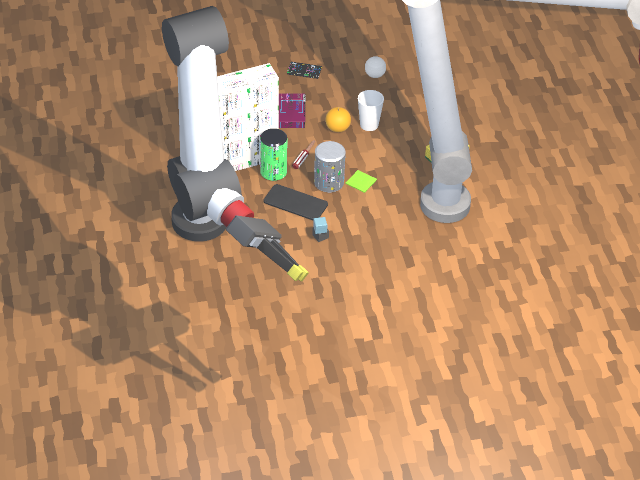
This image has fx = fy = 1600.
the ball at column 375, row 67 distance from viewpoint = 4.20 metres
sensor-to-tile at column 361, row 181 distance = 3.95 metres
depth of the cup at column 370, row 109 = 4.02 metres
